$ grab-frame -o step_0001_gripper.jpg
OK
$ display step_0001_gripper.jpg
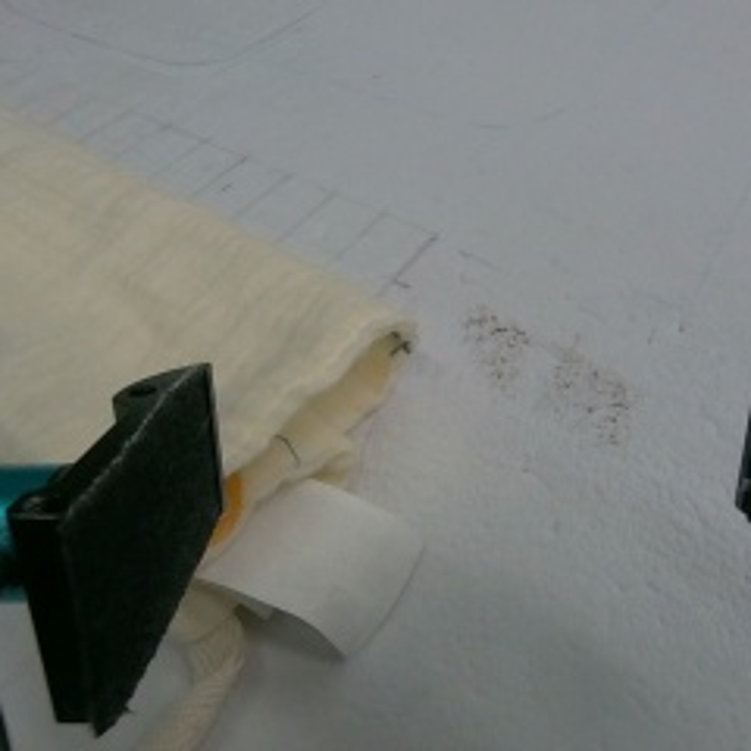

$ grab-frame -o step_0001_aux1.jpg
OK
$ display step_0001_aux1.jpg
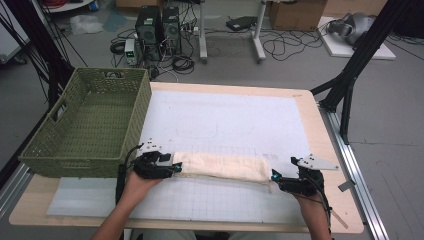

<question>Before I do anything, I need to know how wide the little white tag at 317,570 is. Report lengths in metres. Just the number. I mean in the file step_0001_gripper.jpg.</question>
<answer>0.036</answer>
